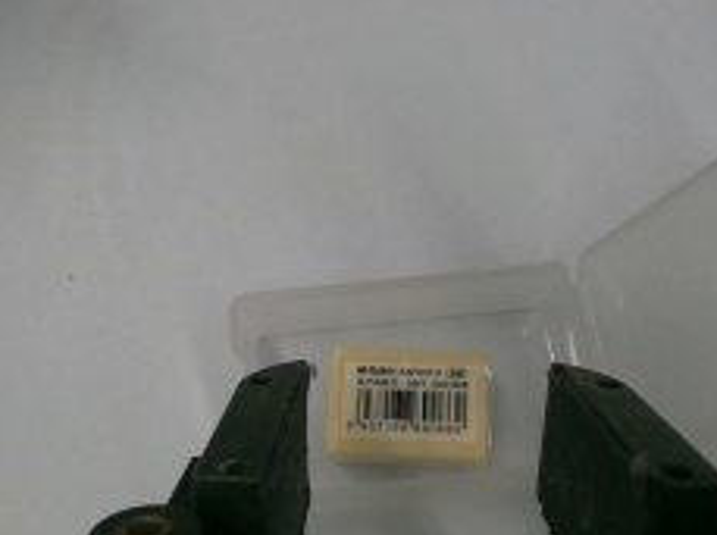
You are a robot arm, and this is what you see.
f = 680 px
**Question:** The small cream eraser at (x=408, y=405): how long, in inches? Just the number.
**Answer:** 1.3

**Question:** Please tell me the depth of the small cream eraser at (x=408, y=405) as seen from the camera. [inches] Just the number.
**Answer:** 5.5

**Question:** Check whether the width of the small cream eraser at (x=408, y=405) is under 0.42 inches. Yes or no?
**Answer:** No.

